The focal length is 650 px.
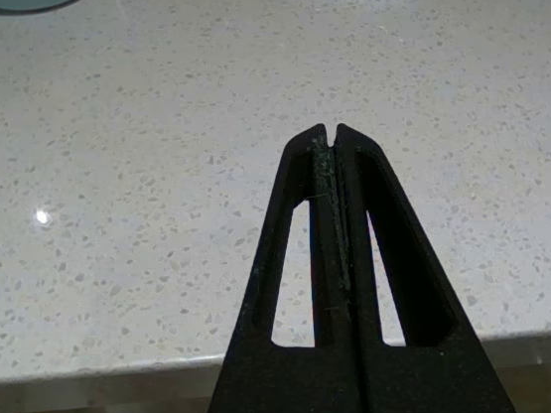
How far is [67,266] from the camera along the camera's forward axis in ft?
0.933

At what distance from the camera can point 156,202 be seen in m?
0.308

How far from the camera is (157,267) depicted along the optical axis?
28.5 cm

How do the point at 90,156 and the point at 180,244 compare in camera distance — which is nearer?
the point at 180,244

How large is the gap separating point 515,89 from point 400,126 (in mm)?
78

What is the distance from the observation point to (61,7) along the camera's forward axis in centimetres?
40.3

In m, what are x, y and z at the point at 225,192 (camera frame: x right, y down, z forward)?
(-0.024, -0.007, 0.313)

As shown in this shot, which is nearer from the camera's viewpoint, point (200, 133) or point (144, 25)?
point (200, 133)

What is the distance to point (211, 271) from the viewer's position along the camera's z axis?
0.285 m

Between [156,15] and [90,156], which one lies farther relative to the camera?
[156,15]

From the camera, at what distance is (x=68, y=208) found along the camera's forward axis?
30.4 cm

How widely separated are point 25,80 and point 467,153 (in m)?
0.245

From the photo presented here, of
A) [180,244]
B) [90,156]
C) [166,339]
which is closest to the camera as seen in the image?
[166,339]

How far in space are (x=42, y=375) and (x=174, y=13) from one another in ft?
0.789

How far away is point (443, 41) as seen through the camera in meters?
0.394

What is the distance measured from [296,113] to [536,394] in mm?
952

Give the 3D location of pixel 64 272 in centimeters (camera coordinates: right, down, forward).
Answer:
(-9.2, 2.9, 28.2)

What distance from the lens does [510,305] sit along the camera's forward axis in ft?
0.916

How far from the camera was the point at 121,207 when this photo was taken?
1.000 feet

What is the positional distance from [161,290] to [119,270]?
0.022m

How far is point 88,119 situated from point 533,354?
24.6 cm

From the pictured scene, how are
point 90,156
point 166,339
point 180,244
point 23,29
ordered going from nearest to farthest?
point 166,339, point 180,244, point 90,156, point 23,29

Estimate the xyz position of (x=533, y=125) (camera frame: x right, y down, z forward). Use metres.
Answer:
(0.140, -0.044, 0.349)
